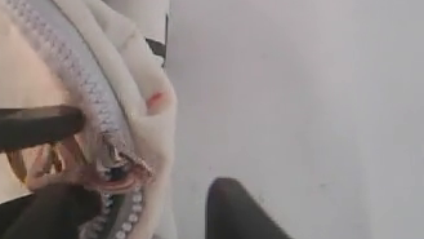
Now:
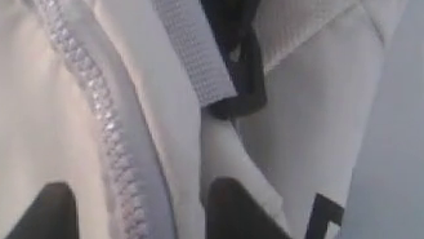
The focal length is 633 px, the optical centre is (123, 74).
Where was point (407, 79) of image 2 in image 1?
out of view
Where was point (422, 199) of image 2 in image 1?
[226, 27]
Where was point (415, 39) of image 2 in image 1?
out of view
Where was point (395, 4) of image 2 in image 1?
out of view
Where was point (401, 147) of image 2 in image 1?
out of view
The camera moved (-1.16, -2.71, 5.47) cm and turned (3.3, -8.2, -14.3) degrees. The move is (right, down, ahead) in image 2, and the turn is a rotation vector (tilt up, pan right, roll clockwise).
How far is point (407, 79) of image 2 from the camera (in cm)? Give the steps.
In image 1: out of view, so can't triangulate
Estimated depth ≈ 20.3 cm
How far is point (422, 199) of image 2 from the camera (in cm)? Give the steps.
In image 1: (226, 27)
Lens distortion: small
With the camera's turn undone = (226, 27) rotated by (-3.3, 8.2, 14.3) degrees = (325, 102)
Disparity in x = 325 − 422 = -97 px
Pixels from centre = 325 − 123 = 202 px
Depth = (focal length × move right − pixels from centre × move ahead) ÷ disparity = (633 × (-1.16) − 202 × 5.47) ÷ (-97) = (-734.28 − 1104.94) ÷ (-97) = -1839.22 ÷ (-97) = 19.0 cm
